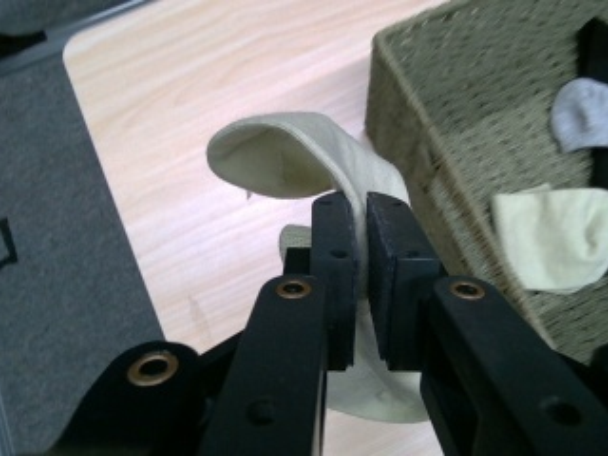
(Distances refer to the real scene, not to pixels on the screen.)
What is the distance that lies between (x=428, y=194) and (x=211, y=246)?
0.184 metres

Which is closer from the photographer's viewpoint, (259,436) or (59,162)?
(259,436)

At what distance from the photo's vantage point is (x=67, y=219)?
1053mm

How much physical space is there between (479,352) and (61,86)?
132.9 centimetres

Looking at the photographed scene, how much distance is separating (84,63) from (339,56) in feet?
0.801

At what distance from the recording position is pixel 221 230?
35.8 cm

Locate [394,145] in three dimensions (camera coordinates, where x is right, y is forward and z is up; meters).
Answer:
(0.068, 0.305, 0.062)

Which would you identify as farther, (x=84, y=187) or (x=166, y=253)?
(x=84, y=187)

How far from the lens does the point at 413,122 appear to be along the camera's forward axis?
252mm

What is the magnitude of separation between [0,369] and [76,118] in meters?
0.634

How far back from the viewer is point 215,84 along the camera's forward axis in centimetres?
38.9

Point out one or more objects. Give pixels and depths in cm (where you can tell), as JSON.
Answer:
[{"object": "basket", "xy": [420, 114], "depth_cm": 24.0}, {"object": "cream sock", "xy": [306, 158]}]

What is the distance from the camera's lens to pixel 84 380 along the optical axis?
0.968m

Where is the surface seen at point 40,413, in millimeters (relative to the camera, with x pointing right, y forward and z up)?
(-593, 963, -419)

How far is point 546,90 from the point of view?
358 millimetres

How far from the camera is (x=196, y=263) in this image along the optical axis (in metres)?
0.353

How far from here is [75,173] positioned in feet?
3.532

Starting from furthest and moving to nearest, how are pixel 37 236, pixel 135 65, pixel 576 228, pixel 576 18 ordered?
1. pixel 37 236
2. pixel 135 65
3. pixel 576 18
4. pixel 576 228
